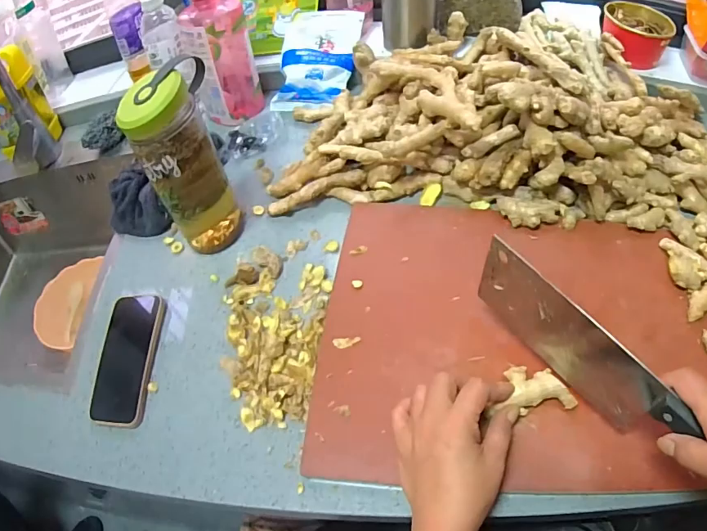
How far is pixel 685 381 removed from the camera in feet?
0.899

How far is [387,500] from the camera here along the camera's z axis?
39.1cm

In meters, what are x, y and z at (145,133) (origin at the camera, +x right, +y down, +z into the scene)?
(-0.204, -0.126, 0.438)

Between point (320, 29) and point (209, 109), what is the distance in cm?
20.2

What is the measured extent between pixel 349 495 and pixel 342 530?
301 mm

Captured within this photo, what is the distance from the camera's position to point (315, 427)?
16.73 inches

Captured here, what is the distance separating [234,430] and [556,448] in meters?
0.297

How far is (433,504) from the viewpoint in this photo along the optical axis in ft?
1.109

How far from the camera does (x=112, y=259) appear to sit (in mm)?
608

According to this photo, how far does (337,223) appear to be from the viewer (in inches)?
22.66

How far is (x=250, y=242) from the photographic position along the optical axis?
0.574 metres

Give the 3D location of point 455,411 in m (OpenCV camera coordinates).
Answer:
(0.074, 0.108, 0.355)

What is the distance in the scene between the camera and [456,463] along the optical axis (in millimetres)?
338

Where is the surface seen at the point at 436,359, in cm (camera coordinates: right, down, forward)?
(7.5, 8.5, 44.5)

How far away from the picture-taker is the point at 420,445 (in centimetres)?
36.4

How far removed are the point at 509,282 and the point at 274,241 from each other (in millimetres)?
285
